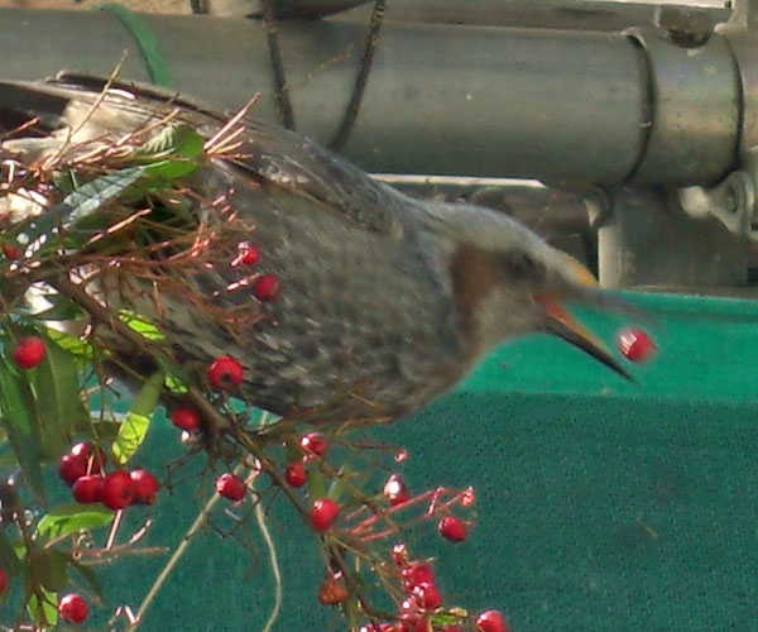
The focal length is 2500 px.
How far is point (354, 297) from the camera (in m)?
0.58
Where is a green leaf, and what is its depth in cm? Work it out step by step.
Position in the image: (57, 398)
Edge pixels: (56, 343), (57, 456)
Span in pixels = √((57 − 56)² + (456 − 343)²) = 113 px
Actual span ≈ 2.1 cm
Distance from the camera = focal length × actual span / span in pixels = 2500 × 2.1 / 113 = 46.5 cm
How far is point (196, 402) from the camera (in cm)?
48.8
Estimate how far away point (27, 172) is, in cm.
45.1
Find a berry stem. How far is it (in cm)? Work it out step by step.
Position in the image: (177, 555)
Edge pixels: (132, 628), (238, 465)
Span in pixels = √((238 − 132)² + (628 − 465)²) = 194 px
Actual span ≈ 4.9 cm
Distance from the camera = focal length × actual span / span in pixels = 2500 × 4.9 / 194 = 63.1 cm
